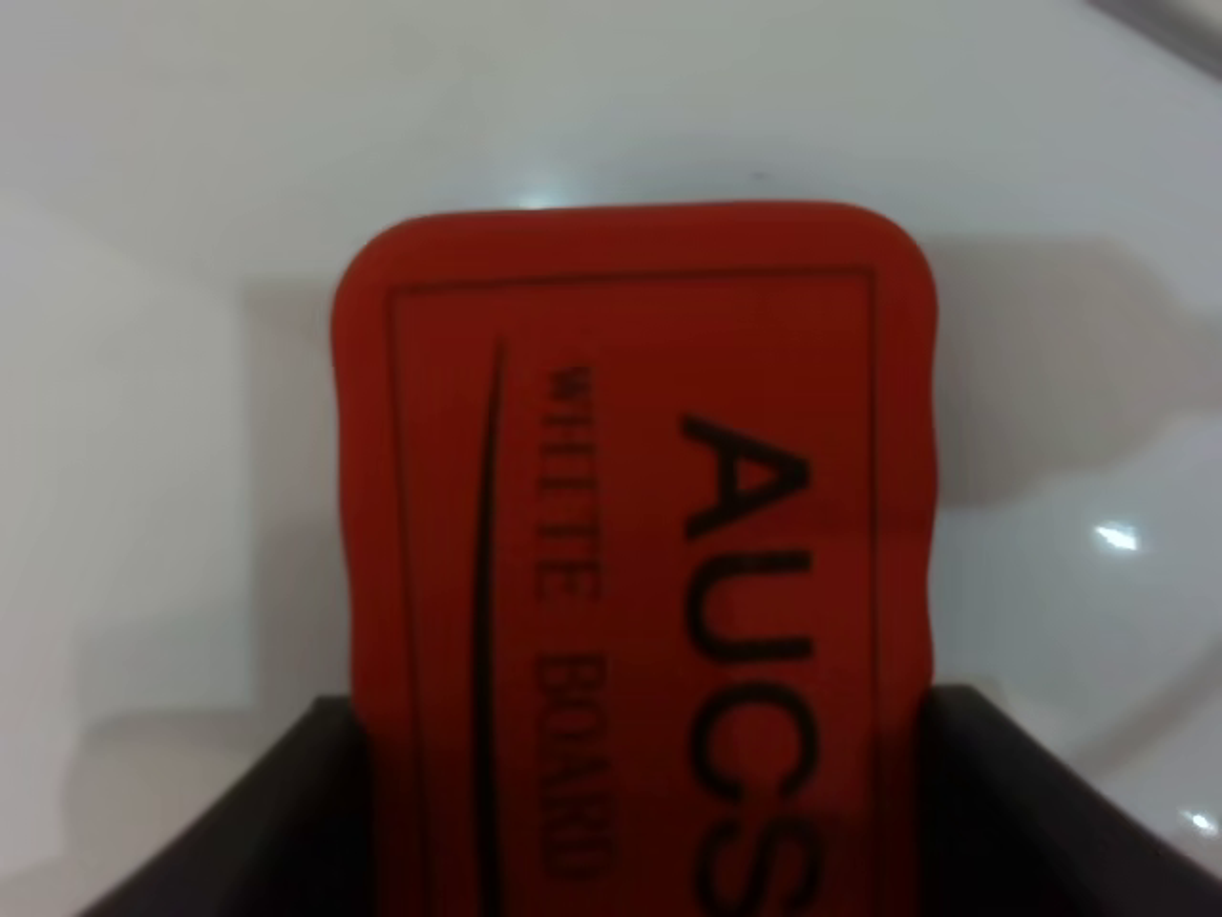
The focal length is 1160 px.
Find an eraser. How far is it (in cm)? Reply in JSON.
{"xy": [631, 480], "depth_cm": 10.8}
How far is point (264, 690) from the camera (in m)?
0.126
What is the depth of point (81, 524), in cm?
12.0
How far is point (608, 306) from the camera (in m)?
0.106
